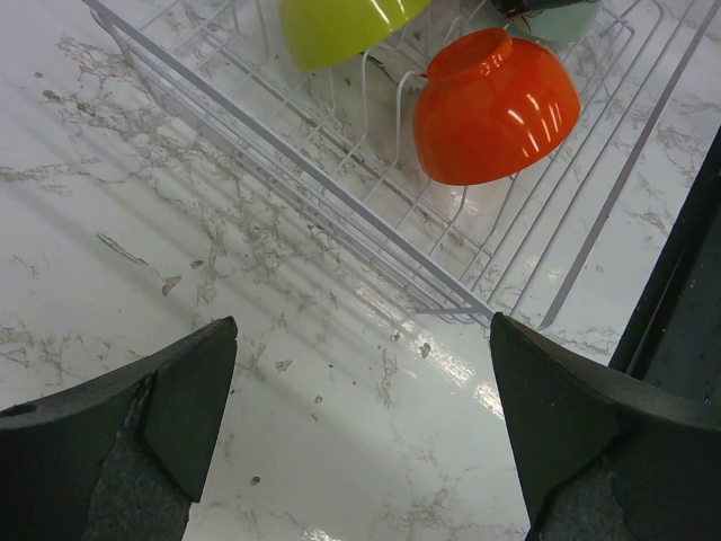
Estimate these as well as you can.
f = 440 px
the depth at the spot at (175, 168)? Answer in centimetres. Digits only.
Answer:
30.9
Could you estimate how far the rack @ (338, 214) is from the camera? Answer in centimetres. Digits only.
Answer:
32.9
Check if the spot at (447, 198) is closer to camera than the spot at (2, 255). Write 1 for yes and 0 for no.
Answer:
0
For this image, determine the depth of the spot at (211, 205). Answer in centimetres. Digits only.
Answer:
31.0
Give the depth of the spot at (305, 126) relative to the camera. Answer in centimetres. Digits only.
Answer:
34.2
Straight-line distance, the spot at (153, 37) to the spot at (175, 168)? Answer in centimetres. Digits only.
Answer:
10.6
What's the depth of the spot at (403, 296) in this frame? Answer in centimetres. Digits only.
Answer:
33.3
How far does the spot at (211, 205) sit from the rack @ (338, 214)? Answer in centimetres. Digits only.
Answer:
9.1
